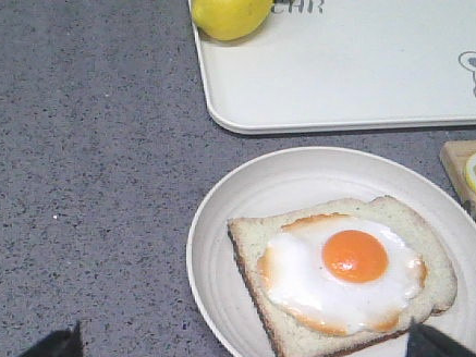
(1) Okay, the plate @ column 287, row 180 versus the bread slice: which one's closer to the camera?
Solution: Comparing the plate @ column 287, row 180 and the bread slice, the smaller distance from the camera belongs to the bread slice.
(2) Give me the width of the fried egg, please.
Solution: Side to side, the width of the fried egg is about 9 centimeters.
